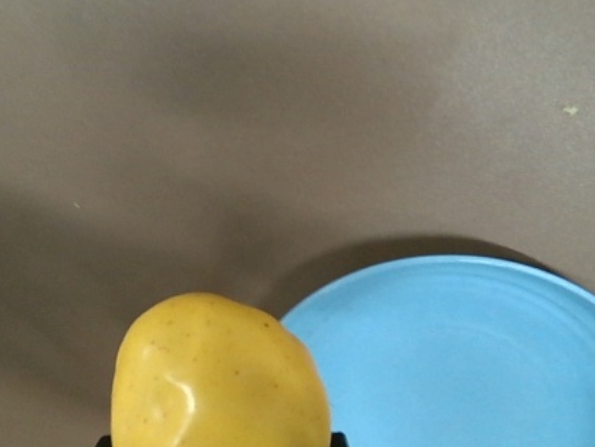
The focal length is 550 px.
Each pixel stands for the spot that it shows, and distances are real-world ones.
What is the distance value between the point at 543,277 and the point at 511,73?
82 mm

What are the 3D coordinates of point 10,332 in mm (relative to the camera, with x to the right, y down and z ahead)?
(-166, 63, 303)

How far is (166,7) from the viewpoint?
244mm

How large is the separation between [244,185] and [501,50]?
0.395 ft

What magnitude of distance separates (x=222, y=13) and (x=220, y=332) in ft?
0.55

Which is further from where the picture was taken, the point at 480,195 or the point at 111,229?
the point at 111,229

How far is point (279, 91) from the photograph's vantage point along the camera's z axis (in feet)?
0.80

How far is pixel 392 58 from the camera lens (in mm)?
233

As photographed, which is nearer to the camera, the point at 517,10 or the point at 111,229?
the point at 517,10

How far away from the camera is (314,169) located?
250 millimetres

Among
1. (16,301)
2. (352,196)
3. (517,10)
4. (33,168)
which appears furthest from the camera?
(16,301)

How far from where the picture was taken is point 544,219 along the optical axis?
0.780ft

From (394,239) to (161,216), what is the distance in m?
0.11

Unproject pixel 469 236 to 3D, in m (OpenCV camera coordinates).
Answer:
(0.074, 0.006, 0.245)

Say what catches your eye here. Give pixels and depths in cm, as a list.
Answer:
- light-blue plate (510, 399): 25.2 cm
- potato (223, 444): 11.2 cm

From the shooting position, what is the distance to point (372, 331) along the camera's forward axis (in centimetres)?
25.3

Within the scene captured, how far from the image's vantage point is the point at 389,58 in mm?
234

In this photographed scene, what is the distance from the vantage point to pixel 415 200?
245 mm
